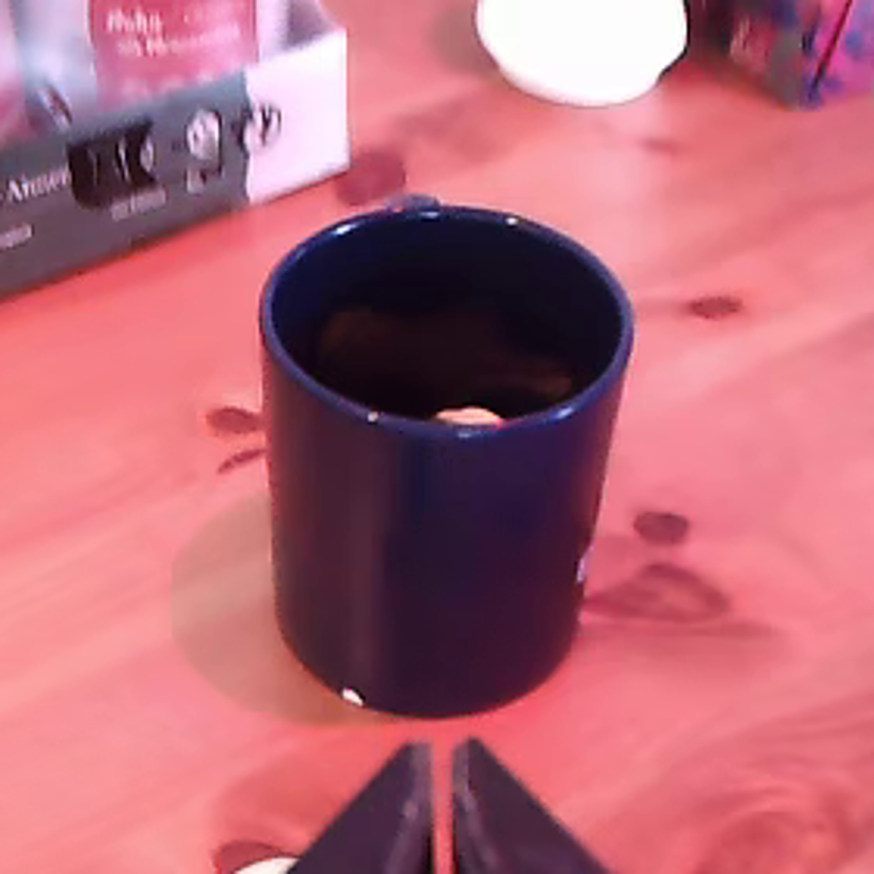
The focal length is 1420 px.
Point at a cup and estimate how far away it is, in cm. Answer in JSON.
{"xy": [441, 525], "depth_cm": 30.4}
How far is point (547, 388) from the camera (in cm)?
35.7
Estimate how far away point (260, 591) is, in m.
0.376
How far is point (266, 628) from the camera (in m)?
0.368
